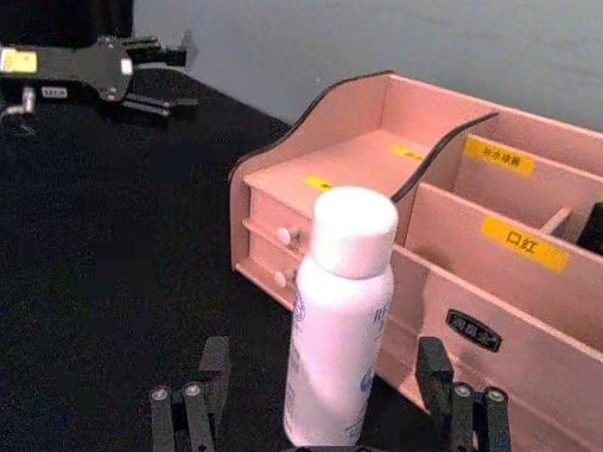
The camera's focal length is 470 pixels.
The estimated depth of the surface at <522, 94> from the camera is 16.7 inches.
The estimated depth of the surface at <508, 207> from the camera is 13.1 inches.
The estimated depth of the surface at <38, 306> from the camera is 13.2 inches.
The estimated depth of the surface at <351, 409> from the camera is 9.4 inches.
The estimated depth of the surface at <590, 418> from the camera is 8.7 inches.
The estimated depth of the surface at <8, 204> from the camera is 17.6 inches.
